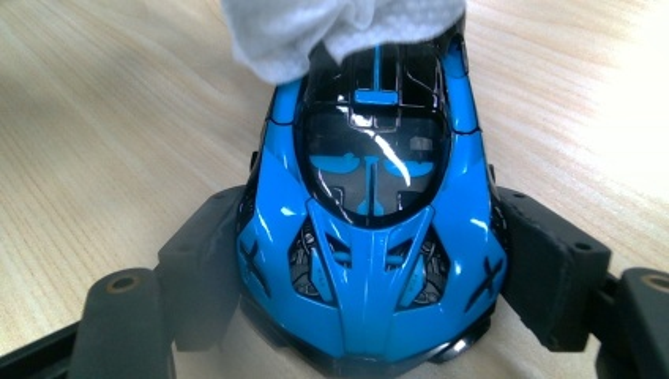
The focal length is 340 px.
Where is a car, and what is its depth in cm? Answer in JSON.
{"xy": [370, 237], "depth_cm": 7.3}
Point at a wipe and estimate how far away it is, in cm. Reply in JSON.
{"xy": [280, 27], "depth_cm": 8.5}
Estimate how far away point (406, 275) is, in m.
0.07
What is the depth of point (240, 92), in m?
0.14
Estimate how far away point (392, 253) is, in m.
0.07
